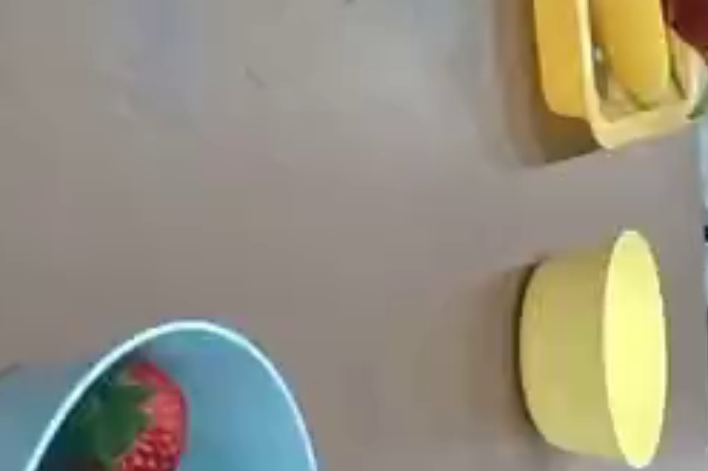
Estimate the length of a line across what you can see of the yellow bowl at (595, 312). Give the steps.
Physical size ≈ 9.7 cm
Opposite edges: (592, 252), (592, 455)
Apparent size = 455 - 252 = 203 px
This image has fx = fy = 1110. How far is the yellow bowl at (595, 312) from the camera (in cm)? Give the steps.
Distance = focal length * physical size / apparent size = 1110 * 9.7 / 203 = 53.0 cm
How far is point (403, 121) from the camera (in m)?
0.441
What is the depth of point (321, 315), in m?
0.384
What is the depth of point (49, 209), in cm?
27.2
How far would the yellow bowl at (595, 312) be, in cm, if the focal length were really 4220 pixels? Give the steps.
Distance = focal length * physical size / apparent size = 4220 * 9.7 / 203 = 201.6 cm
